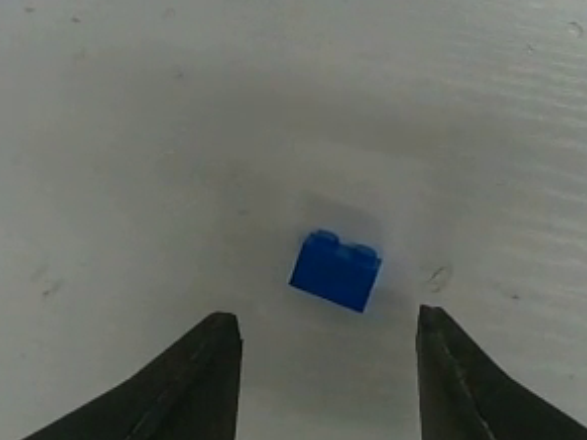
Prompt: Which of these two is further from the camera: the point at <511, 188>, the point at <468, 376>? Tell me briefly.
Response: the point at <511, 188>

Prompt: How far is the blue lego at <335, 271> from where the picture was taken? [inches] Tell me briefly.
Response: 6.2 in.

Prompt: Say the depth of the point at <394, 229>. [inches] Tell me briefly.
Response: Estimated at 6.3 in.

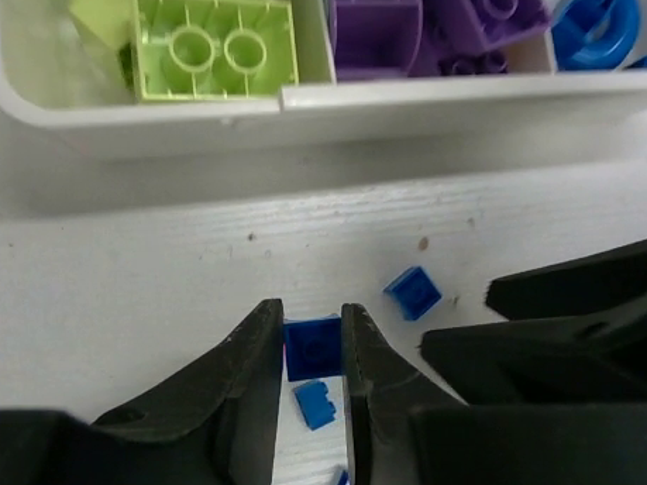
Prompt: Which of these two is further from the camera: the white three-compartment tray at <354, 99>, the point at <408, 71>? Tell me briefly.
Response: the point at <408, 71>

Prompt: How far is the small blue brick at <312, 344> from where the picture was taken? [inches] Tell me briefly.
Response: 5.9 in.

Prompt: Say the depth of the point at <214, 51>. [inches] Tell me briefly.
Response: Estimated at 6.5 in.

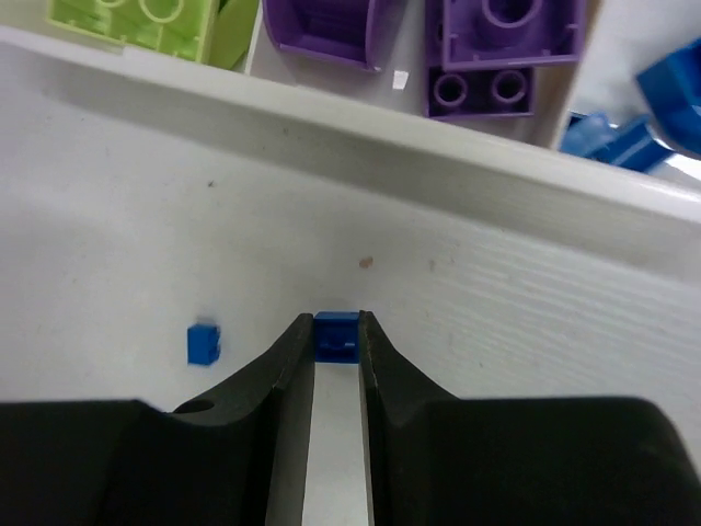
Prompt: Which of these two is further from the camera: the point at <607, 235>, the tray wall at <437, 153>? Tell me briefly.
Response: the point at <607, 235>

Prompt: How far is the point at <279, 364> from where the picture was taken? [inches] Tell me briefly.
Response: 3.8 in.

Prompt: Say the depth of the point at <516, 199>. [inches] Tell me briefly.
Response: Estimated at 6.0 in.

